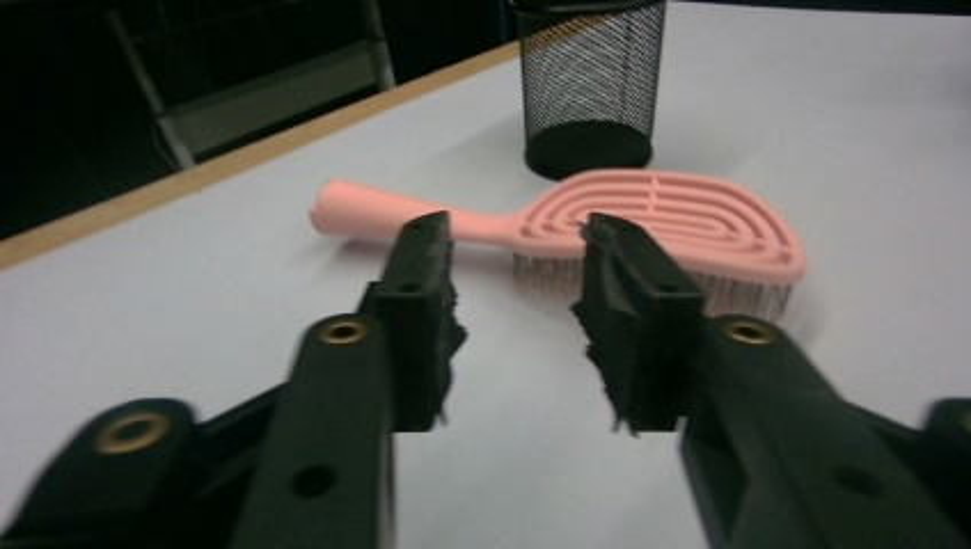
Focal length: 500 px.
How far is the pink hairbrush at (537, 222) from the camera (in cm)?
22.2
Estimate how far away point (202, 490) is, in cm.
6.1
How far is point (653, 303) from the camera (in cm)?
7.8
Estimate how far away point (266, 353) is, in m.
0.217
